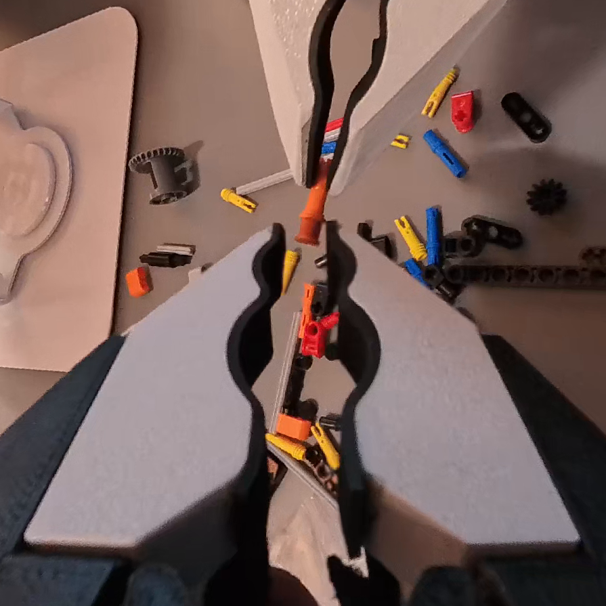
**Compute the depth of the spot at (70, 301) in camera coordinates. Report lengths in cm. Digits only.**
32.3

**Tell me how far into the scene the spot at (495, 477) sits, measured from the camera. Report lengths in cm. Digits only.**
7.1

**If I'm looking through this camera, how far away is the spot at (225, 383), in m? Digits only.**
0.085

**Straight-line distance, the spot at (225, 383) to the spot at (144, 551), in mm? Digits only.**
28

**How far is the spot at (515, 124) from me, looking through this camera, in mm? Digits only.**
211

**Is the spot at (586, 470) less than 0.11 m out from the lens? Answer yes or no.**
Yes

